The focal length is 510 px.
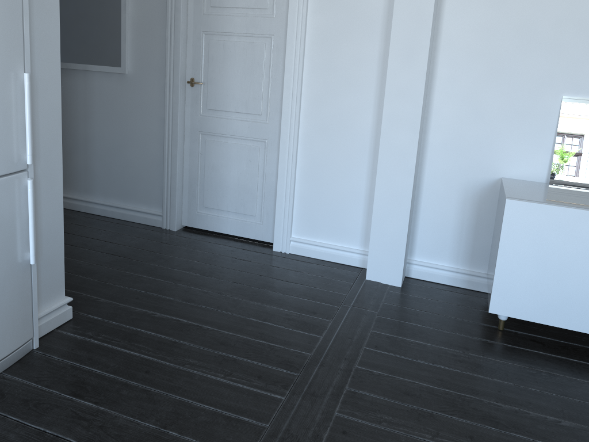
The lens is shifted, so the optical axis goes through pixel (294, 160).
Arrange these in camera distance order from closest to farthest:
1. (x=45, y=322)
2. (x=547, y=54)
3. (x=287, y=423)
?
1. (x=287, y=423)
2. (x=45, y=322)
3. (x=547, y=54)

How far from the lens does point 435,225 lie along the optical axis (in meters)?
3.21

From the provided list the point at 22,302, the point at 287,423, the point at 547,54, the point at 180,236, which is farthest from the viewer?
the point at 180,236

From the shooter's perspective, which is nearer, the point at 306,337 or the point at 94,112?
the point at 306,337

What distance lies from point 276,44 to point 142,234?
1.69m

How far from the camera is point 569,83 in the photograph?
9.29 feet

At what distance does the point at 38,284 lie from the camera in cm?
230

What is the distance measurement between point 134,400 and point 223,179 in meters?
1.94

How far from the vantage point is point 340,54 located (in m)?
3.24

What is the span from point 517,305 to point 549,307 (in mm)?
145

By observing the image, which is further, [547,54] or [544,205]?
[547,54]

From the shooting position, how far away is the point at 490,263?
2.98 m

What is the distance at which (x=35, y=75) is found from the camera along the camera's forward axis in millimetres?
2139

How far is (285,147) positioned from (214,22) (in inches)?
40.2

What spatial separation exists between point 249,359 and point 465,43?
6.92 feet

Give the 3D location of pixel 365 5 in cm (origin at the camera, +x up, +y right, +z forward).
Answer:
(96, 44, 314)

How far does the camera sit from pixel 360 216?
336 centimetres

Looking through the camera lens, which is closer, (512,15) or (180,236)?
(512,15)

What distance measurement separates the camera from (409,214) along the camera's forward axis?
3.05 metres

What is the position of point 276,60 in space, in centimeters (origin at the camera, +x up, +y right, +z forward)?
(68, -12, 345)

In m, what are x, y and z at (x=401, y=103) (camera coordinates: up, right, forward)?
(0.33, 0.63, 2.96)

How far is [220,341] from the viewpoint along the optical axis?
240 cm

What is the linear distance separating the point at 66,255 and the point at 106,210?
0.81 metres
